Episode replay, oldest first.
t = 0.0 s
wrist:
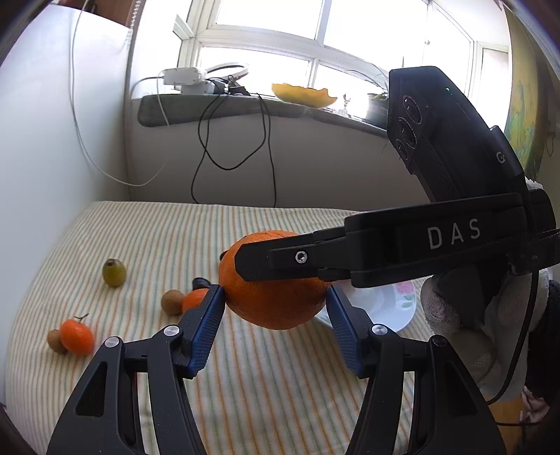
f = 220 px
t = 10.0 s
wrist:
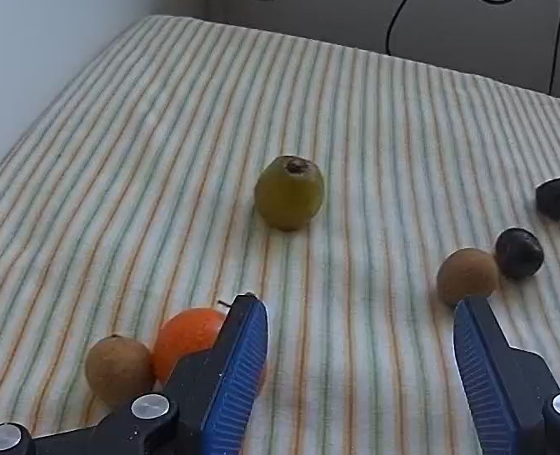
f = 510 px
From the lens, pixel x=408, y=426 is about 0.172 metres away.
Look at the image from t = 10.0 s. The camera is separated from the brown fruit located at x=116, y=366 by 0.157 metres.
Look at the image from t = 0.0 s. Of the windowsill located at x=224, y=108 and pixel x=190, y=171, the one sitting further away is pixel x=190, y=171.
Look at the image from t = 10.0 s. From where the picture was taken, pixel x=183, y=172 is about 0.257 metres away.
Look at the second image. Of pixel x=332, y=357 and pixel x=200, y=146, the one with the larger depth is pixel x=200, y=146.
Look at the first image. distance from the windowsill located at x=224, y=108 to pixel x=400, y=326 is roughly 0.532 metres
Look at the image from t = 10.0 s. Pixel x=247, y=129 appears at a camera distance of 0.287 metres.
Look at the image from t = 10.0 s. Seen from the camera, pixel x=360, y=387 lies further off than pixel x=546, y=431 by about 0.111 metres.
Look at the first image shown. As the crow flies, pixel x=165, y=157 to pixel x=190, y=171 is 0.080 metres.
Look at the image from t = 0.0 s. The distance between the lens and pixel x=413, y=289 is 0.223 metres.
